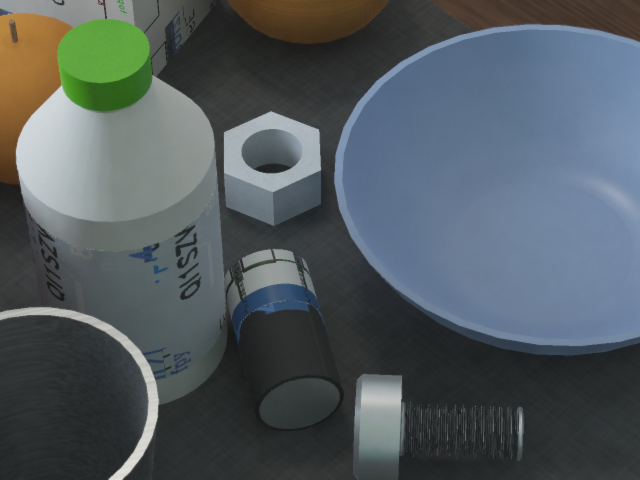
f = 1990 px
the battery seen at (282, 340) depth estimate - 72 cm
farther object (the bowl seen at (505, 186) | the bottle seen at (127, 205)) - the bowl
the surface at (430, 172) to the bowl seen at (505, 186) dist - 3 cm
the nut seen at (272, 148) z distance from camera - 81 cm
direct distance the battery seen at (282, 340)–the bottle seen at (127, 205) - 9 cm
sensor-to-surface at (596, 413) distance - 73 cm
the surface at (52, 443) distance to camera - 68 cm
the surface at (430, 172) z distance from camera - 80 cm
